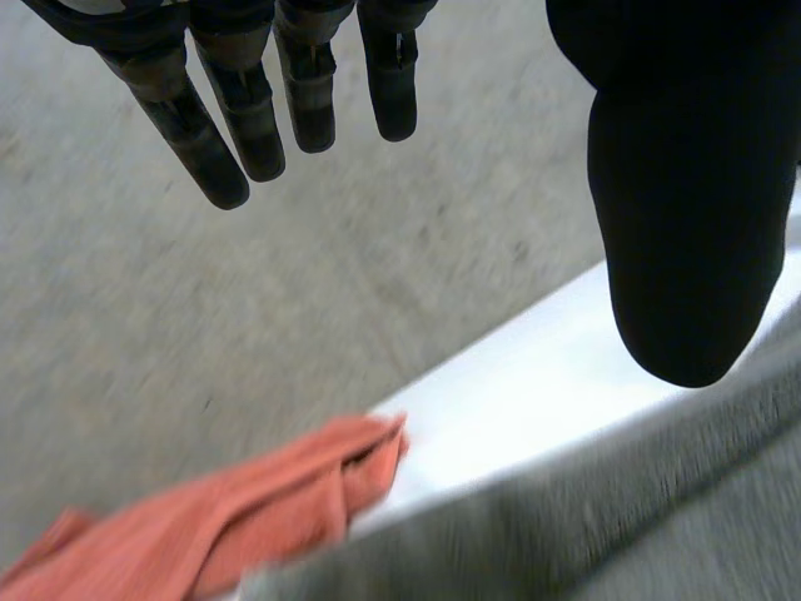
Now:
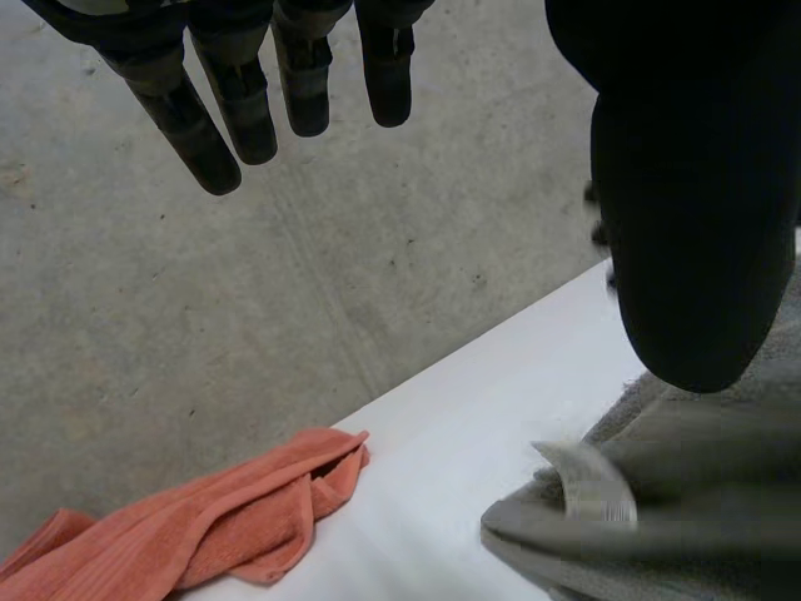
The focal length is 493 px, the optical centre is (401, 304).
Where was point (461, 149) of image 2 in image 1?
[493, 107]
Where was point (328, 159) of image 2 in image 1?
[348, 120]
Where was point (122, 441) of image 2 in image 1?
[132, 436]
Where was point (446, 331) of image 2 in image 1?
[485, 307]
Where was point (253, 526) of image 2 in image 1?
[275, 525]
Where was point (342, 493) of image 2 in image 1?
[379, 483]
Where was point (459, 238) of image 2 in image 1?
[496, 204]
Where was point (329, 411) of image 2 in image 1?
[360, 396]
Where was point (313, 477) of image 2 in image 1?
[344, 467]
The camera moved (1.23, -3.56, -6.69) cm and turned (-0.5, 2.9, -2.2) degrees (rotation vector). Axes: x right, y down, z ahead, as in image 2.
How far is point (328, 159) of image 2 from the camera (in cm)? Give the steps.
Same point in image 1: (348, 120)
Lens distortion: small
Without the rotation = (348, 120) rotated by (0.5, -2.9, 2.2) degrees = (330, 111)
Parallax in y = 111 - 159 = -48 px
Pixels from centre = 111 - 304 = -193 px
Depth = (focal length * move down - pixels from centre * move ahead) / parallax = (493 * (-3.56) - (-193) * (-6.69)) / (-48) = (-1755.08 - 1291.17) / (-48) = -3046.25 / (-48) = 63.5 cm
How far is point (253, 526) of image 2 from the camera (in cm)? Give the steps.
Same point in image 1: (275, 525)
Lens distortion: small
Without the rotation = (275, 525) rotated by (0.5, -2.9, 2.2) degrees = (240, 518)
Parallax in x = 240 - 253 = -13 px
Pixels from centre = 240 - 401 = -161 px
Depth = (focal length * move right - pixels from centre * move ahead) / parallax = (493 * 1.23 - (-161) * (-6.69)) / (-13) = (606.39 - 1077.09) / (-13) = -470.7 / (-13) = 36.2 cm
